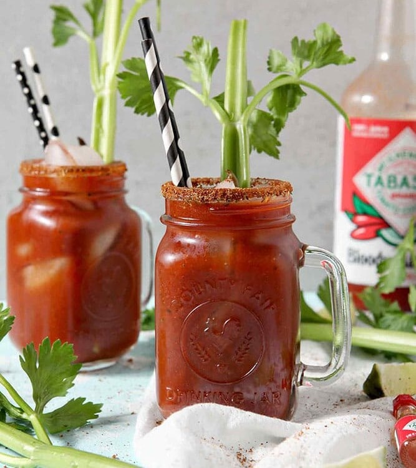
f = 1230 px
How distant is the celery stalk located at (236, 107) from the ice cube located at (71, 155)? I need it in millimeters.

146 mm

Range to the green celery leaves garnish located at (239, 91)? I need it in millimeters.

676 mm

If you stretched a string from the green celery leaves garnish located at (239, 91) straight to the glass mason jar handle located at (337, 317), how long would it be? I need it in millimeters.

138 mm

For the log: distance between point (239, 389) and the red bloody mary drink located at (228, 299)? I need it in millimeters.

51 mm

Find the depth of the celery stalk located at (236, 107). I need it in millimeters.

676 mm

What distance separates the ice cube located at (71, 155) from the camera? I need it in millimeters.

778 mm

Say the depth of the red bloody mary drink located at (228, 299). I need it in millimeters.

653 mm

